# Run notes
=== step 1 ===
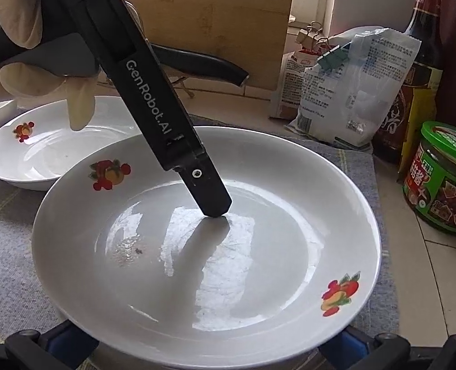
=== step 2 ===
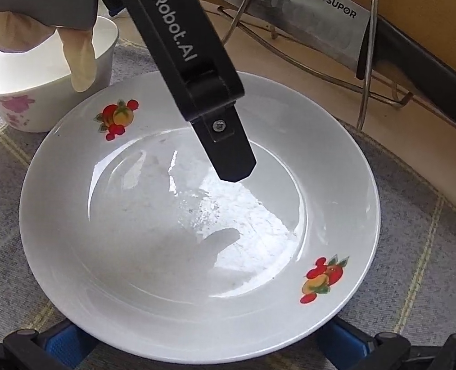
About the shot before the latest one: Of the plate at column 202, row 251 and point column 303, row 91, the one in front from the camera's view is the plate at column 202, row 251.
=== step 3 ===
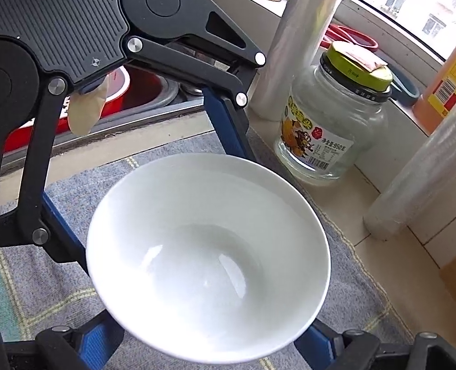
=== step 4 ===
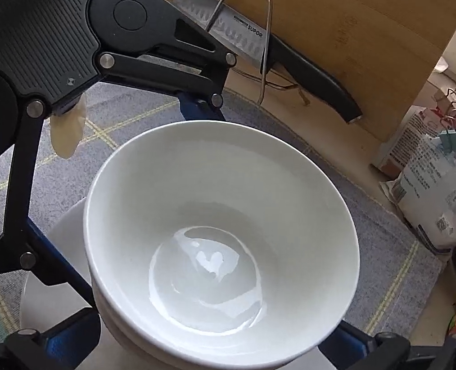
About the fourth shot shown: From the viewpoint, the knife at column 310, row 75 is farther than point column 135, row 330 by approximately 9.3 inches.
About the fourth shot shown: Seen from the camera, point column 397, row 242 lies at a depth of 11.1 inches.
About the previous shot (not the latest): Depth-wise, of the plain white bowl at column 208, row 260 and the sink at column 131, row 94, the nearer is the plain white bowl.
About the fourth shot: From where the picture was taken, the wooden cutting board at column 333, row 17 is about 12.2 inches away.
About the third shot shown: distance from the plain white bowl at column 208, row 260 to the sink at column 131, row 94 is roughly 12.9 inches
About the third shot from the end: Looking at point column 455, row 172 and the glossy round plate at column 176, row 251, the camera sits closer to the glossy round plate at column 176, row 251.
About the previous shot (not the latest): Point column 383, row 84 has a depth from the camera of 11.8 inches.
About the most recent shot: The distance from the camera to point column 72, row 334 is 3.8 inches.
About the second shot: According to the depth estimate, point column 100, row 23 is 8.8 inches from the camera.
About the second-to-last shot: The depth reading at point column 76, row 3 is 4.6 inches.
